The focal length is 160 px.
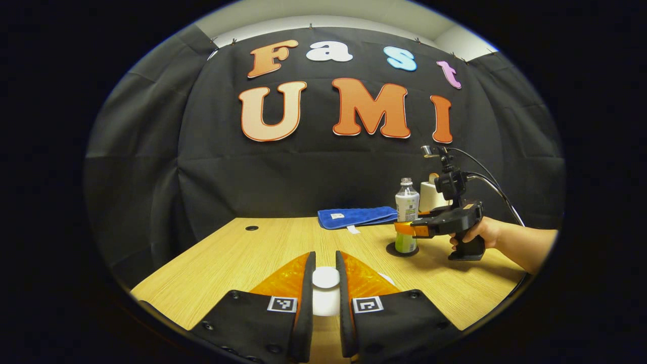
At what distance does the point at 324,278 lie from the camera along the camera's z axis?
0.340ft

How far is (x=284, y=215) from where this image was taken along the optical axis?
2.497ft

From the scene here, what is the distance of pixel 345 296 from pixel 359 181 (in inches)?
26.94

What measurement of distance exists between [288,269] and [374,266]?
1.074 feet

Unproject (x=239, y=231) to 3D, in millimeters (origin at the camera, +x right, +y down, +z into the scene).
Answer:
(-347, 216, 583)

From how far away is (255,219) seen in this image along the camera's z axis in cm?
74.1

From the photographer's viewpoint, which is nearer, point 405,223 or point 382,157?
point 405,223

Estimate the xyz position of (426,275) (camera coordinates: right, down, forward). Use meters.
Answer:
(0.241, 0.239, 0.265)

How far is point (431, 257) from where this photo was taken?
1.099 ft

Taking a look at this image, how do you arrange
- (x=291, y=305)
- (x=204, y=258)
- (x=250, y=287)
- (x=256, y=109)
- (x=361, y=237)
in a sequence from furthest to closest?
(x=256, y=109), (x=361, y=237), (x=204, y=258), (x=250, y=287), (x=291, y=305)

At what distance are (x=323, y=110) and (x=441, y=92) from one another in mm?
733

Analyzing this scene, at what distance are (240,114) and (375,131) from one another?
655 mm

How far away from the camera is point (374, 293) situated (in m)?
0.077

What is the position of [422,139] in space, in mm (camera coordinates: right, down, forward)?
(505, -266, 680)

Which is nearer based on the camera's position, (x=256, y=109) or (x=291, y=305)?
(x=291, y=305)

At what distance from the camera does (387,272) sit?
12.33 inches

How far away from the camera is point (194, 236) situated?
60.6 cm

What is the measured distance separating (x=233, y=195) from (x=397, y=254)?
0.751 m

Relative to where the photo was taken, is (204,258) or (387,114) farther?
(387,114)

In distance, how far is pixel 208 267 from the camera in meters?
0.287

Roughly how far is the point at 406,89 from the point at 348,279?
0.924m

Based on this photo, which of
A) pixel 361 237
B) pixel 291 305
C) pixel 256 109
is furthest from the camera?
pixel 256 109

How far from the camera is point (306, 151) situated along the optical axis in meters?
0.696
